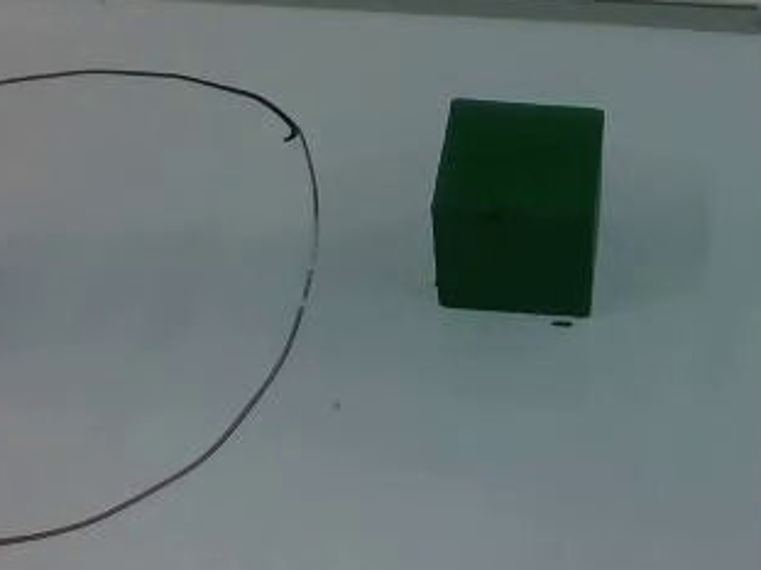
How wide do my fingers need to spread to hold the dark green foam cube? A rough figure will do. 5 centimetres
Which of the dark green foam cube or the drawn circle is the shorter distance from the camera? The dark green foam cube
